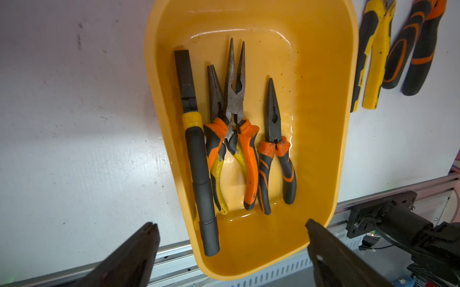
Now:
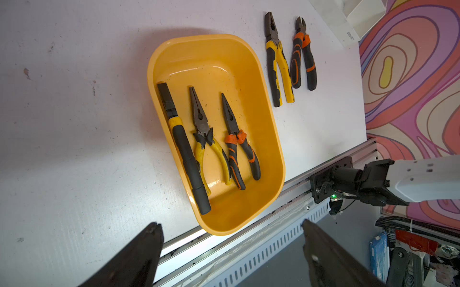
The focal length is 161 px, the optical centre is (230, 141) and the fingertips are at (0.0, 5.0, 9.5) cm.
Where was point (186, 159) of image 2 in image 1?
[198, 182]
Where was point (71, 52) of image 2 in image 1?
out of view
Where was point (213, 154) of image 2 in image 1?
[236, 162]
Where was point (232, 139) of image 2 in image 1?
[269, 150]
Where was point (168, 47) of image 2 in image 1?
out of view
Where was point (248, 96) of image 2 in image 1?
[311, 89]
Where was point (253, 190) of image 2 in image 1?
[279, 214]
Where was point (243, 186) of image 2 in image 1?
[269, 210]
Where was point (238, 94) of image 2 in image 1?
[297, 83]
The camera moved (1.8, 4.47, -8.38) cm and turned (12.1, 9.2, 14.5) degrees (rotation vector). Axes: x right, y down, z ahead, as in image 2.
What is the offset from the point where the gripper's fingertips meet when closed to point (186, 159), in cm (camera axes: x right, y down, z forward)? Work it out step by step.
Same point in image 1: (198, 182)
Lens distortion: small
Corrected for the turn = (198, 182) rotated by (-12.1, -9.2, -14.5) degrees = (184, 235)
Shift in y = 235 - 159 = 76 px
Pixels from centre = 235 - 141 = 94 px
Depth = (focal length * move down - pixels from centre * move ahead) / shift = (161 * 4.47 - 94 * (-8.38)) / 76 = (719.67 - (-787.72)) / 76 = 1507.39 / 76 = 19.8 cm
Right of the camera = (x - centre x) * depth / focal length = (186 - 230) * 19.8 / 161 = -5.4 cm
Down from the camera = (y - centre y) * depth / focal length = (159 - 141) * 19.8 / 161 = 2.2 cm
From the fingertips = (right, down, depth) - fingertips = (-5.4, 2.2, 19.8) - (0.0, 5.0, 9.5) = (-5.4, -2.8, 10.3) cm
Between the fingers? no
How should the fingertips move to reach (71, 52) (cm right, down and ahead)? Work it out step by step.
Same point in image 1: out of view, so can't triangulate
Estimated depth ~ 18.8 cm
Right of the camera ~ -18.6 cm
Down from the camera ~ -9.7 cm
From the fingertips = (right, down, depth) - fingertips = (-18.6, -9.7, 18.8) - (0.0, 5.0, 9.5) = (-18.6, -14.7, 9.3) cm
Between the fingers? no
